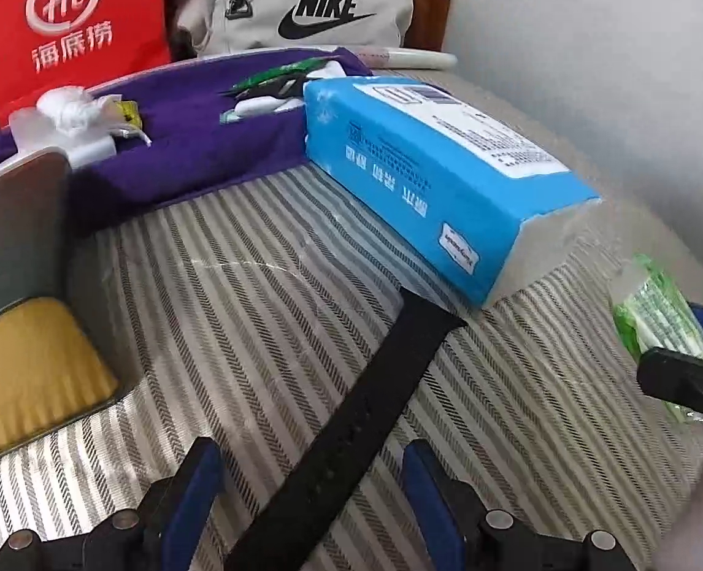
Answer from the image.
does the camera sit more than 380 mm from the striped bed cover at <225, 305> no
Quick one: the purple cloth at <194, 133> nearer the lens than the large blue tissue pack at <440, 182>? no
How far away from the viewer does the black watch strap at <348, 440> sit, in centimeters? 12.2
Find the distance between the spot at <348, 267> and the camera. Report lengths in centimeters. 17.9
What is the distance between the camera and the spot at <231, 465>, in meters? 0.110
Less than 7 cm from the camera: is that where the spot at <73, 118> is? no
